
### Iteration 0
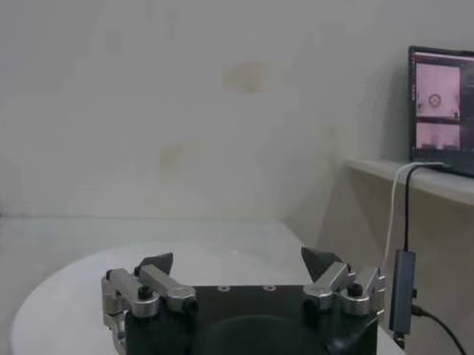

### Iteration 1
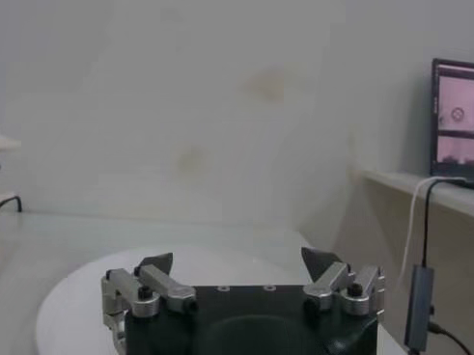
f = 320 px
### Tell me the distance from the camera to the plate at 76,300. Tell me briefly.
The plate at 76,300 is at a depth of 0.356 m.

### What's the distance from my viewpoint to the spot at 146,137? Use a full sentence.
From the look of it, the spot at 146,137 is 0.680 m from the camera.

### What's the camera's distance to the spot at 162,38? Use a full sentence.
From where the picture was taken, the spot at 162,38 is about 0.652 m away.

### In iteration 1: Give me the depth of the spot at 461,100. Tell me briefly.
The spot at 461,100 is at a depth of 0.706 m.

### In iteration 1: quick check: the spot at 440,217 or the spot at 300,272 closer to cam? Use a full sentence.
Between the spot at 300,272 and the spot at 440,217, the nearer to the camera turns out to be the spot at 300,272.

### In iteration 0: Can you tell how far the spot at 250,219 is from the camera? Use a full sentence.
The distance from the camera to the spot at 250,219 comes out to 0.739 m.

